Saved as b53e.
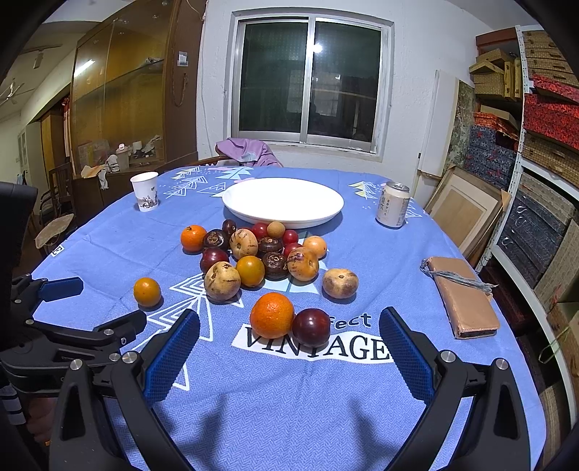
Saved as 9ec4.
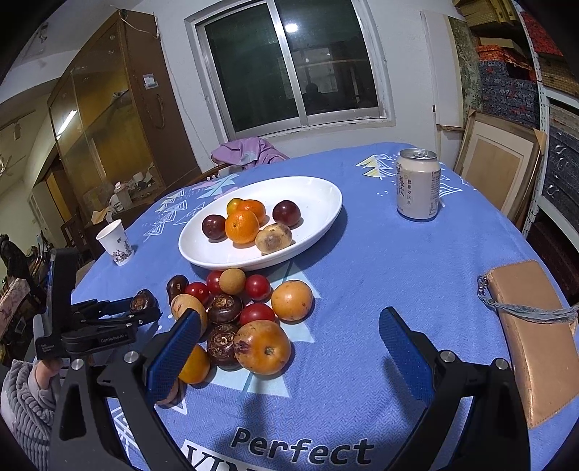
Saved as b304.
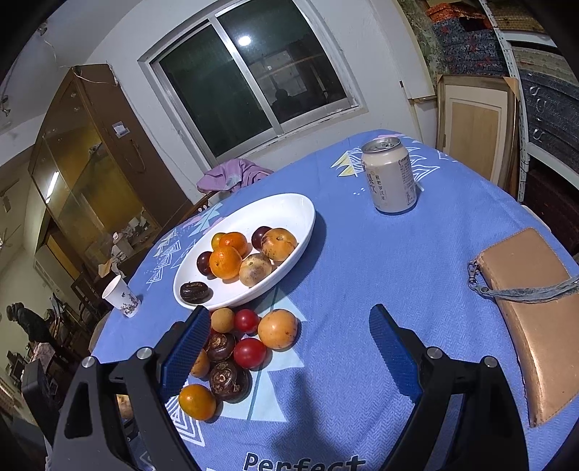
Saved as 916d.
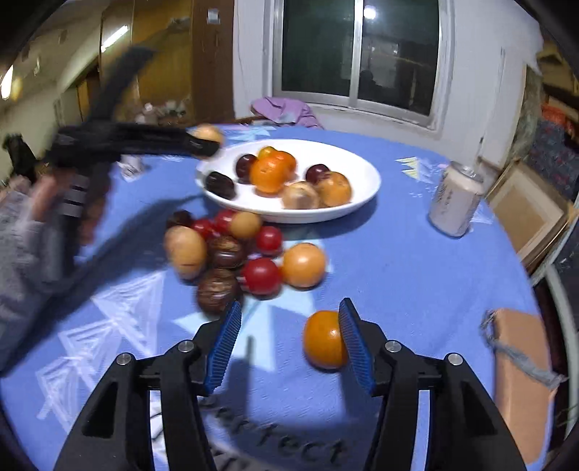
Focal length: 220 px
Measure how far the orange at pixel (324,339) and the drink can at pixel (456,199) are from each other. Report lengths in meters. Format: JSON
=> {"result_m": 0.237}
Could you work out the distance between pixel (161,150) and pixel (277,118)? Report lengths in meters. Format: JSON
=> {"result_m": 1.100}
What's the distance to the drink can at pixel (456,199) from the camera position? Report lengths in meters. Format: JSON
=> {"result_m": 0.216}
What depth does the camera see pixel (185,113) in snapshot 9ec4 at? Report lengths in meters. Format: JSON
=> {"result_m": 1.229}
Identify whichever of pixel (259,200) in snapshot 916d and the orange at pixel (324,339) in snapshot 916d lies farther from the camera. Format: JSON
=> {"result": "pixel (259,200) in snapshot 916d"}
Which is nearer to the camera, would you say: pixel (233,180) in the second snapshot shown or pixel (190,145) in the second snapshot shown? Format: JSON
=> {"result": "pixel (233,180) in the second snapshot shown"}
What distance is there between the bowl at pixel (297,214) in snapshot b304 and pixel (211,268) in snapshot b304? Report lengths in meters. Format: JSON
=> {"result_m": 0.158}
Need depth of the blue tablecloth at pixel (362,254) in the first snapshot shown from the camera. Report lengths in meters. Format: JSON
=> {"result_m": 0.360}
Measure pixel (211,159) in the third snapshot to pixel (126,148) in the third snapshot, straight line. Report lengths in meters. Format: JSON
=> {"result_m": 0.652}
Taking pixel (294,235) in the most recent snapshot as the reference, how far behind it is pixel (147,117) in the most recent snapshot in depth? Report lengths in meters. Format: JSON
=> {"result_m": 0.762}
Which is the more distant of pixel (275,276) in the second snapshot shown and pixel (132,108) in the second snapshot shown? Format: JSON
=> {"result": "pixel (132,108) in the second snapshot shown"}
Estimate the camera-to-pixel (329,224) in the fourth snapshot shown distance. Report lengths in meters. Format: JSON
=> {"result_m": 0.255}
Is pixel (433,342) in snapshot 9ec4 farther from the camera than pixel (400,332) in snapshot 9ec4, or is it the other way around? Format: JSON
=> {"result": "pixel (433,342) in snapshot 9ec4"}
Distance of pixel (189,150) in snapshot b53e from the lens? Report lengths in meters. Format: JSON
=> {"result_m": 1.410}
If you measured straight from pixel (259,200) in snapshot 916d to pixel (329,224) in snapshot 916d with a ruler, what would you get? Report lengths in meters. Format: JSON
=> {"result_m": 0.093}
